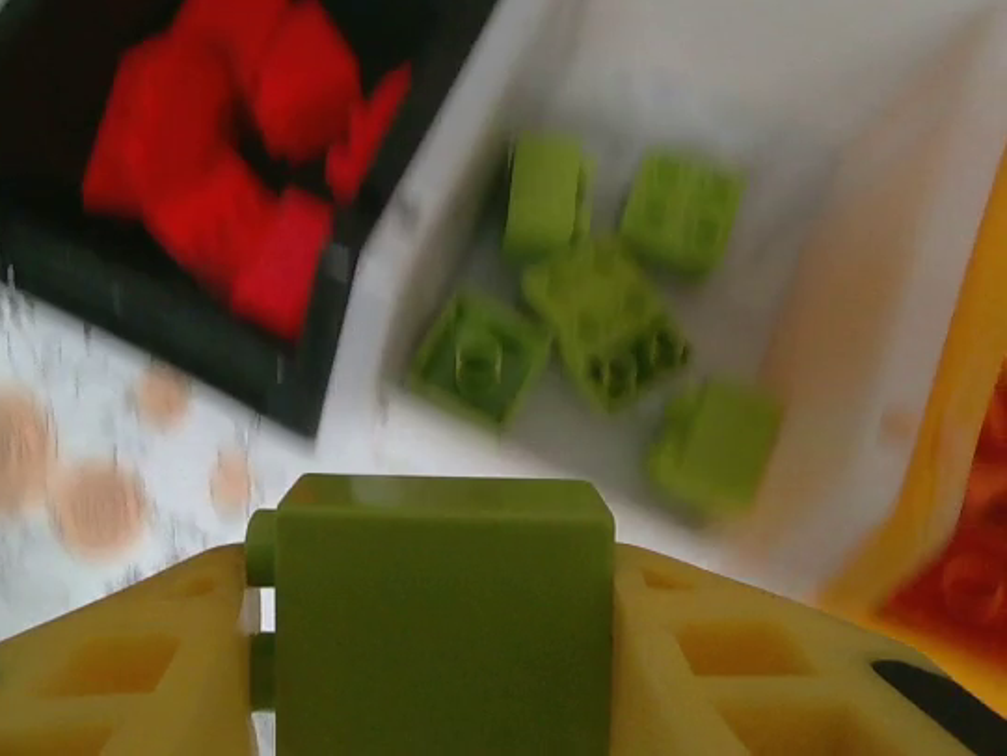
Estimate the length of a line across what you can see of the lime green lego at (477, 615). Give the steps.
True size ≈ 3.6 cm
Edge pixels: (276, 615), (611, 615)
Size in pixels = 611 - 276 = 335 px
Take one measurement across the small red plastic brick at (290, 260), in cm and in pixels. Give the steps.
True size ≈ 3.7 cm
Edge pixels: (259, 323), (320, 202)
Size in pixels = sqrt((320 - 259)^2 + (323 - 202)^2) = 136 px
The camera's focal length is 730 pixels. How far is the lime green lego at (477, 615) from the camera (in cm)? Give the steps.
Distance from the camera = focal length * true size / size in pixels = 730 * 3.6 / 335 = 7.8 cm
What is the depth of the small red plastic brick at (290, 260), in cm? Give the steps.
Distance from the camera = focal length * true size / size in pixels = 730 * 3.7 / 136 = 19.9 cm
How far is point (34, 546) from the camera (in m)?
0.225
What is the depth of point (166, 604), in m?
0.076
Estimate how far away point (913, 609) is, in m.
0.187
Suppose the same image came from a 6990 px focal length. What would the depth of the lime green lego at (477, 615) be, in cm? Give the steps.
Distance from the camera = focal length * true size / size in pixels = 6990 * 3.6 / 335 = 75.1 cm
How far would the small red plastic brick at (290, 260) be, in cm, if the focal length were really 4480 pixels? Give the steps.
Distance from the camera = focal length * true size / size in pixels = 4480 * 3.7 / 136 = 121.9 cm
